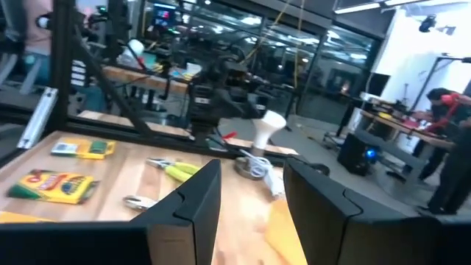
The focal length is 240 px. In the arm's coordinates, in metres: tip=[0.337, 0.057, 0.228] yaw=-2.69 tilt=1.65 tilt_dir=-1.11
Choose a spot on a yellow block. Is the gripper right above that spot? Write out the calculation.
Yellow block: pixel (282, 238)
Going straight down, the gripper lands: below the image
Gap right in the image ≈ 0.121 m
Gap up in the image ≈ 0.233 m
Image right, in the arm's axes = (cos(yaw), sin(yaw)) = (cos(-2.69), sin(-2.69)) = (-0.900, -0.436)
Image up, in the arm's axes = (-sin(yaw), cos(yaw)) = (0.436, -0.900)
Move = gap right × image right + gap up × image up = 0.121 × (-0.900, -0.436) + 0.233 × (0.436, -0.900) = (-0.007, -0.262) m
Target = tip + move = (0.337, 0.057) + (-0.007, -0.262) = (0.330, -0.205) m
Length of the move = √((-0.007)² + (-0.262)²) = 0.262 m
Lined up (within 0.02 m)? 0.262 ≥ 0.02, so no
